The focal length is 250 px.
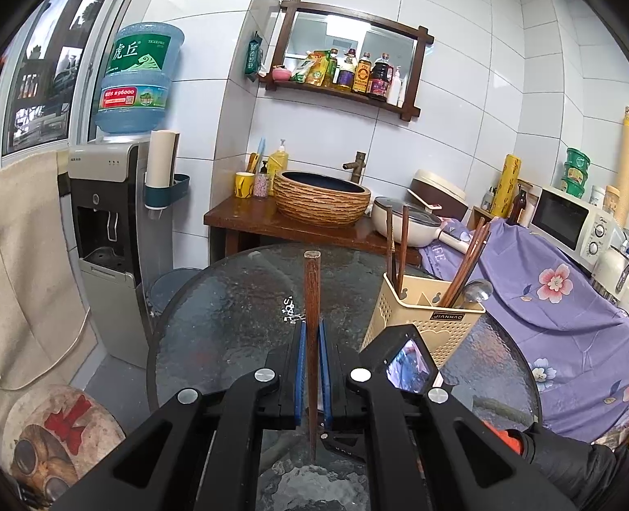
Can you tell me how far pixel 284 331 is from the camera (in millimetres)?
400

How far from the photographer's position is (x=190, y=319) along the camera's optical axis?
36.7cm

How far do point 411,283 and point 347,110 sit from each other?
103.3 centimetres

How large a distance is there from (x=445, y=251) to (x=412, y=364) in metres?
0.794

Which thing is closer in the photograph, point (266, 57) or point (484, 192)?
point (266, 57)

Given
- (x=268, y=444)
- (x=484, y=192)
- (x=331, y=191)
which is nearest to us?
(x=268, y=444)

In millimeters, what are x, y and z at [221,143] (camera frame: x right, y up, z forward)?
(-335, 404, 792)

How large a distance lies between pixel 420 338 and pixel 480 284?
0.176 m

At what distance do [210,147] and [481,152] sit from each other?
1.347 metres

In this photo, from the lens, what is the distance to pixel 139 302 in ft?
2.290

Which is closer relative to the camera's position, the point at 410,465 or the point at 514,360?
the point at 410,465

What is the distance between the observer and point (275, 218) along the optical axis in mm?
885

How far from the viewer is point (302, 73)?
0.890 metres

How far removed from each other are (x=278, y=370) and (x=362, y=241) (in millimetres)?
778

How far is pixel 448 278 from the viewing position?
82.0 centimetres

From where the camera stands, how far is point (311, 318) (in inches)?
4.55

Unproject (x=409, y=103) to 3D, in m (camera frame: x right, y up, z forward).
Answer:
(0.453, 0.731, 0.978)

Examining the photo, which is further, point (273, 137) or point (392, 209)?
point (273, 137)

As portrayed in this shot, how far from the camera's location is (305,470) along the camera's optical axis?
0.197m

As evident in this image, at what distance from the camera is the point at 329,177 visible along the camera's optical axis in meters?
1.114

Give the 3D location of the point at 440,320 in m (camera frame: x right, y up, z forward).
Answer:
(0.148, -0.076, 0.261)

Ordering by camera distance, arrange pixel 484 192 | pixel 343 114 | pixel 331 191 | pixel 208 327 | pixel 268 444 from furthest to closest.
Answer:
pixel 484 192
pixel 343 114
pixel 331 191
pixel 208 327
pixel 268 444

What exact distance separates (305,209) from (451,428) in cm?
81.7
